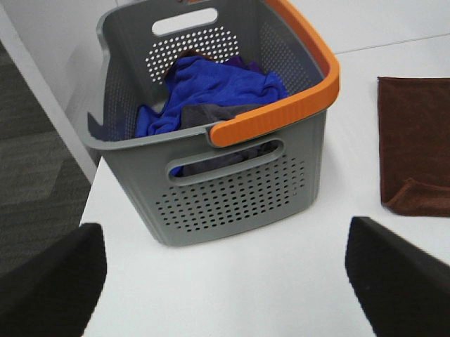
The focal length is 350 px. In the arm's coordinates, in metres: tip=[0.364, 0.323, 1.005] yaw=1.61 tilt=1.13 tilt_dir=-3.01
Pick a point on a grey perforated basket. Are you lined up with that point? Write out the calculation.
Grey perforated basket: pixel (241, 196)
Where the gripper would land if it went straight down: below the image
Error right in the image ≈ -0.014 m
Error up in the image ≈ 0.175 m
Image right, in the arm's axes = (cos(yaw), sin(yaw)) = (cos(1.61), sin(1.61)) = (-0.039, 0.999)
Image up, in the arm's axes = (-sin(yaw), cos(yaw)) = (-0.999, -0.039)
Move = error right × image right + error up × image up = -0.014 × (-0.039, 0.999) + 0.175 × (-0.999, -0.039) = (-0.174, -0.021) m
New position = tip + move = (0.364, 0.323) + (-0.174, -0.021) = (0.190, 0.302) m
Distance to move = √((-0.174)² + (-0.021)²) = 0.175 m
Lined up (within 0.02 m)? 0.175 ≥ 0.02, so no
